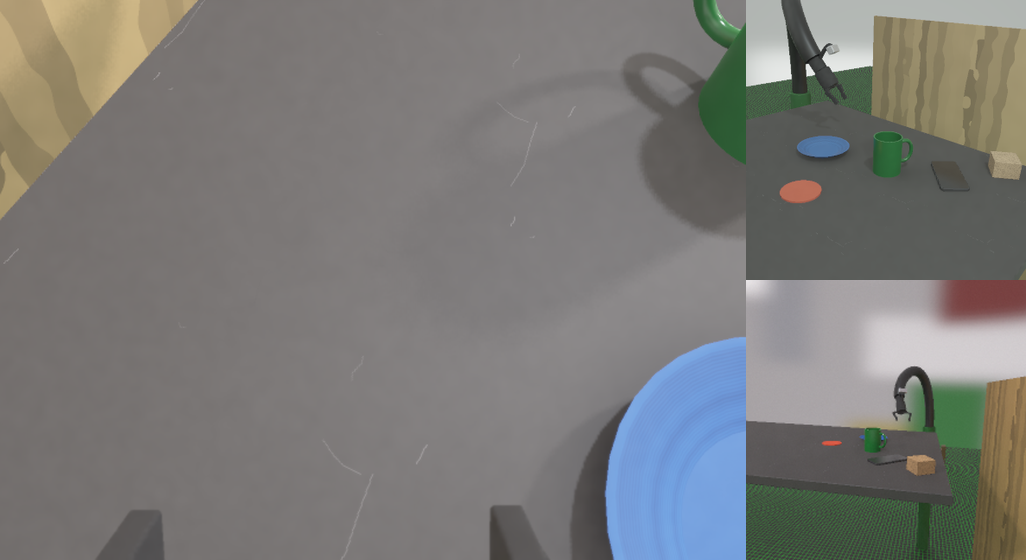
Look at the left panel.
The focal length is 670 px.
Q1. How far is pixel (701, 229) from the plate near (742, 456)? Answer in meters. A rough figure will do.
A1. 0.11

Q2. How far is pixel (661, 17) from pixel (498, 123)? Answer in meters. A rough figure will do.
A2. 0.13

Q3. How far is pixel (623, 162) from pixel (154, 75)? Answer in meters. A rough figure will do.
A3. 0.24

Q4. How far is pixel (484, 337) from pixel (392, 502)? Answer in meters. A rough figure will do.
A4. 0.08

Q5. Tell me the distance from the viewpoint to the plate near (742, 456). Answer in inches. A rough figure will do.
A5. 10

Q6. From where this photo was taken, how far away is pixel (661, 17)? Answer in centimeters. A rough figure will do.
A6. 38

